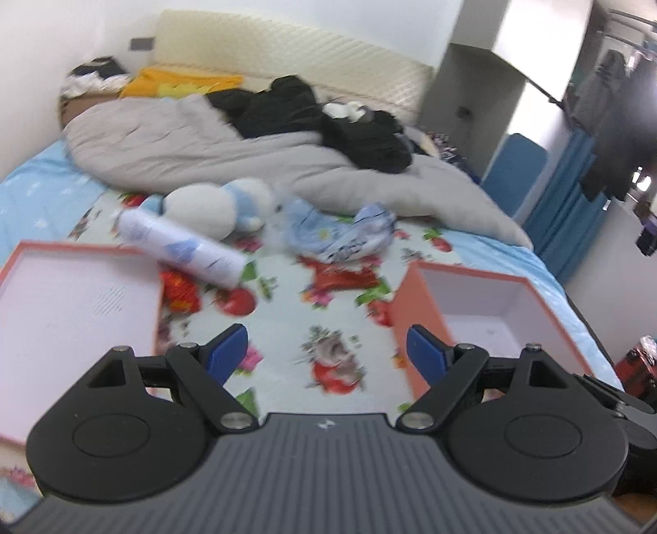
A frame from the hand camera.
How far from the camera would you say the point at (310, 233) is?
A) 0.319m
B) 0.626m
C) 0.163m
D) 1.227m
B) 0.626m
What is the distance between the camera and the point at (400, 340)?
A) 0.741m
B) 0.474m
B) 0.474m
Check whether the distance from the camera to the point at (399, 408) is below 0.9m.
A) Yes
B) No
A) Yes
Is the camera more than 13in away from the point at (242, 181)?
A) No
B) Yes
B) Yes
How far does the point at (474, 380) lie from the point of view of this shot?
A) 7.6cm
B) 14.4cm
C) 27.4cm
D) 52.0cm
A) 7.6cm
